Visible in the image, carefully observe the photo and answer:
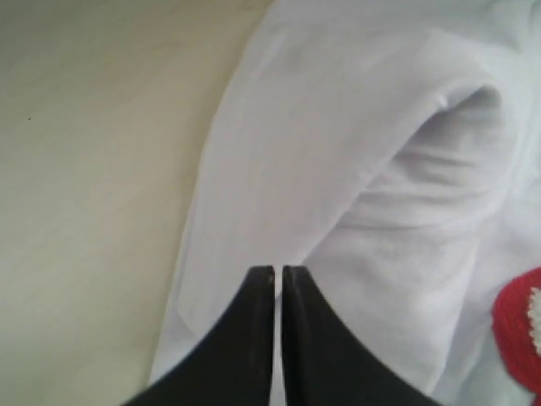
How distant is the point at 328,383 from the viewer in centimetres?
6.8

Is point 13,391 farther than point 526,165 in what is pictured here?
Yes

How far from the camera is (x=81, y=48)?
23.3cm

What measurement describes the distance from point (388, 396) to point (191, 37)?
0.190 metres

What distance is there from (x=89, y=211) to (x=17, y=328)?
0.244ft

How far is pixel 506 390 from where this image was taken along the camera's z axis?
14.6 cm

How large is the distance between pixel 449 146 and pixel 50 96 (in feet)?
0.683

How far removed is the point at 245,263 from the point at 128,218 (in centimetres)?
6.9

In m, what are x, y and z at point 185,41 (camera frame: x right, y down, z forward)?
(-0.041, -0.078, 0.213)

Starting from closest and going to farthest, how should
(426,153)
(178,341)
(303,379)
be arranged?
(303,379)
(426,153)
(178,341)

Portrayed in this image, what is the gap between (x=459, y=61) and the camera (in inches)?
4.70

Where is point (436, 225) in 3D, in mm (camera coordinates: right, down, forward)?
(47, 6, 127)

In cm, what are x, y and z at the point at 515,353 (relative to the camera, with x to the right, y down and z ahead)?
(7.6, 4.7, 14.2)

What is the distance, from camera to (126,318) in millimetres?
220

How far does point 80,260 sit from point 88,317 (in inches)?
1.12

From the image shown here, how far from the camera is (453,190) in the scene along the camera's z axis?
0.404 feet

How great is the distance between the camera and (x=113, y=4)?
0.745 ft

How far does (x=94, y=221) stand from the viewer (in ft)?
0.745

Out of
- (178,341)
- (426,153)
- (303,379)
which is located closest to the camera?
(303,379)

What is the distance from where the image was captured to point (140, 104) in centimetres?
22.0

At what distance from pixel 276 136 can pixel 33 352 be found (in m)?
0.169

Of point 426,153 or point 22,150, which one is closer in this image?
point 426,153

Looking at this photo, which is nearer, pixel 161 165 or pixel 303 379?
pixel 303 379
